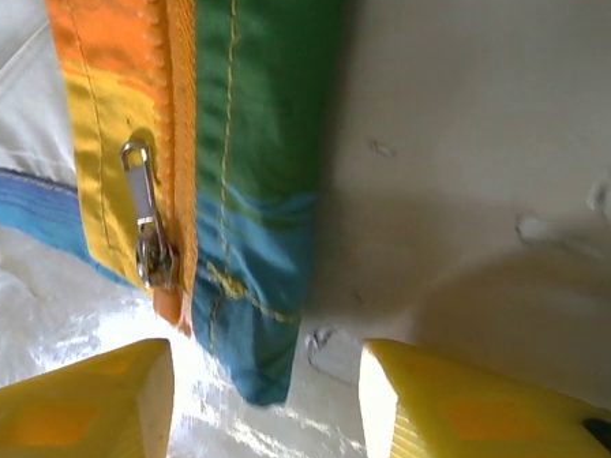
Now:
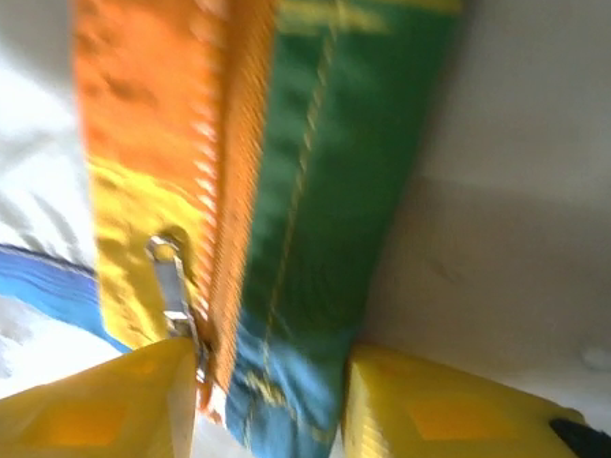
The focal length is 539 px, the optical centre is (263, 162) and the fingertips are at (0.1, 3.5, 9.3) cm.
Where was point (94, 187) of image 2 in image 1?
[68, 95]
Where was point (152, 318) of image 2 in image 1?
[126, 232]
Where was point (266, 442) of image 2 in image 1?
[230, 341]
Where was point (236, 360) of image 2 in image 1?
[198, 256]
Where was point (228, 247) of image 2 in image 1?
[180, 127]
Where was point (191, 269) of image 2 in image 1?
[156, 168]
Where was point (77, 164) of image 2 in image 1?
[51, 70]
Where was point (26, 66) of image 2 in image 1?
out of view
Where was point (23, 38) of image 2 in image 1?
out of view
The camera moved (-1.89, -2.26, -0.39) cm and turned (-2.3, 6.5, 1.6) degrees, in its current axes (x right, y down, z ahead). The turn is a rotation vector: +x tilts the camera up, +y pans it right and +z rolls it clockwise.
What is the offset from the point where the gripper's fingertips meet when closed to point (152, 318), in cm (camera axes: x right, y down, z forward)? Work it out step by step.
Match in image 1: (126, 232)
Lens distortion: small
With the camera's turn undone = (126, 232) rotated by (2.3, -6.5, -1.6) degrees = (61, 217)
Parallax in y = 217 − 318 = -101 px
Pixels from centre = 217 − 162 = 55 px
Depth = (focal length × move down − pixels from centre × move ahead) / parallax = (539 × (-2.26) − 55 × (-0.39)) / (-101) = (-1218.14 − (-21.45)) / (-101) = -1196.69 / (-101) = 11.8 cm
Right of the camera = (x − centre x) × depth / focal length = (152 − 263) × 11.8 / 539 = -2.4 cm
Down from the camera = (y − centre y) × depth / focal length = (318 − 162) × 11.8 / 539 = 3.4 cm
From the fingertips = (right, down, depth) − fingertips = (-2.4, 3.4, 11.8) − (0.1, 3.5, 9.3) = (-2.5, -0.1, 2.5) cm
Between the fingers? no
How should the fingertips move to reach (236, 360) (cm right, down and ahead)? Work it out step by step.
Match in image 1: (198, 256)
Lens distortion: small
With the camera's turn undone = (198, 256) rotated by (2.3, -6.5, -1.6) degrees = (138, 238)
Parallax in y = 238 − 360 = -122 px
Pixels from centre = 238 − 162 = 76 px
Depth = (focal length × move down − pixels from centre × move ahead) / parallax = (539 × (-2.26) − 76 × (-0.39)) / (-122) = (-1218.14 − (-29.64)) / (-122) = -1188.5 / (-122) = 9.7 cm
Right of the camera = (x − centre x) × depth / focal length = (236 − 263) × 9.7 / 539 = -0.5 cm
Down from the camera = (y − centre y) × depth / focal length = (360 − 162) × 9.7 / 539 = 3.6 cm
From the fingertips = (right, down, depth) − fingertips = (-0.5, 3.6, 9.7) − (0.1, 3.5, 9.3) = (-0.6, 0.1, 0.4) cm
Between the fingers? yes
